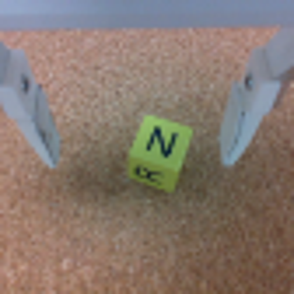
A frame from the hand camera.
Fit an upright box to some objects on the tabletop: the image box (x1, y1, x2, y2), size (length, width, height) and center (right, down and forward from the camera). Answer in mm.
1. yellow letter cube: [130, 116, 192, 192]; [38, 37, 34]; [9, 6, 261] mm

